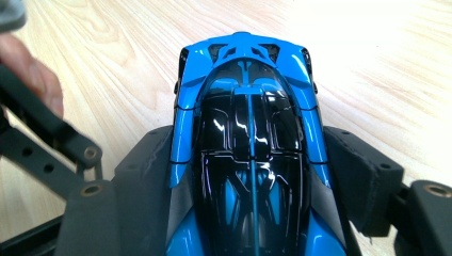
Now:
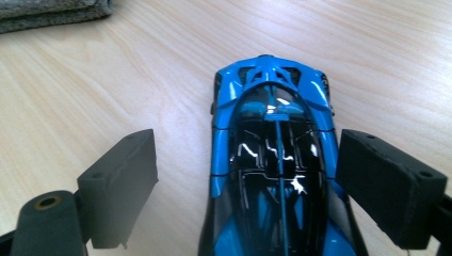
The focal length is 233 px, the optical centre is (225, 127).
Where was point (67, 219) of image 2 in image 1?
on the gripper
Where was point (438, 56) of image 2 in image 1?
out of view
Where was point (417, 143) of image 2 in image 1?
out of view
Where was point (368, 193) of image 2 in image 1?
on the gripper
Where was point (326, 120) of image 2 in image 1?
moved
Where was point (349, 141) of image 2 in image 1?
on the gripper
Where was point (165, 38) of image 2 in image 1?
hidden
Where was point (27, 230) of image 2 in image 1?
on the gripper
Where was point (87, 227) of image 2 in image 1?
on the gripper
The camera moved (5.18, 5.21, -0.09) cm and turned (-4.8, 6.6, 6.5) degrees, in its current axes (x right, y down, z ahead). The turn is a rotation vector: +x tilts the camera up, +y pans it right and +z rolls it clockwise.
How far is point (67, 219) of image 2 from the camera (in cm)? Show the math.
Match in image 1: it moves with the camera, so can't triangulate
Depth ≈ 5.4 cm
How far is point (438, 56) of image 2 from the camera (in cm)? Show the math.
Match in image 1: out of view, so can't triangulate
Depth ≈ 16.9 cm
